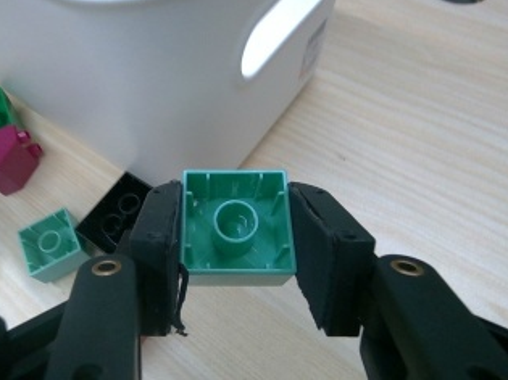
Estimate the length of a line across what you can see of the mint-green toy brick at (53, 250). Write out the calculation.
Actual size: about 3.5 cm
Edges: (39, 222), (65, 274)
Size in the image = sqrt((65 - 39)^2 + (274 - 222)^2) = 58 px
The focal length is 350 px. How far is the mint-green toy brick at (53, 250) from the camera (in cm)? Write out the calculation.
Depth = focal length * actual size / size in the image = 350 * 3.5 / 58 = 21.1 cm
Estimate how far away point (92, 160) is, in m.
0.256
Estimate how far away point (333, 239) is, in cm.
7.3
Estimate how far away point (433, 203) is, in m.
0.213
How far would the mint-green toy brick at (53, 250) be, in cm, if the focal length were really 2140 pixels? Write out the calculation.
Depth = focal length * actual size / size in the image = 2140 * 3.5 / 58 = 129.1 cm
